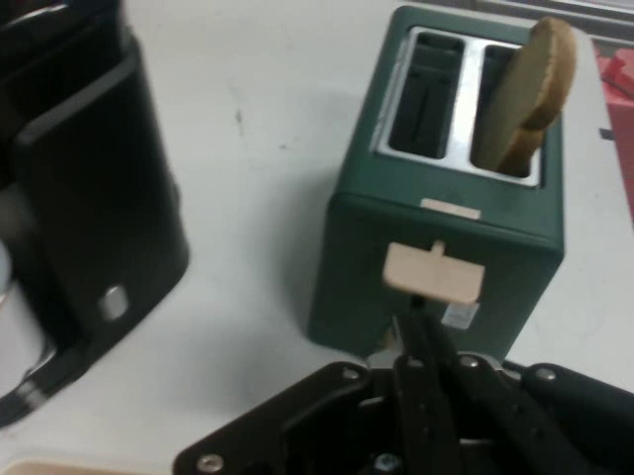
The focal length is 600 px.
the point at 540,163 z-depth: 0.34 meters.
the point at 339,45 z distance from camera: 0.66 meters.
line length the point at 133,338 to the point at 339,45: 0.40 meters.
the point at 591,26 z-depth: 0.79 meters.
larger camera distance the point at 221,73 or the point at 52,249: The point at 221,73.
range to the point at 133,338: 0.41 meters.
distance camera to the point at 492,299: 0.34 meters.
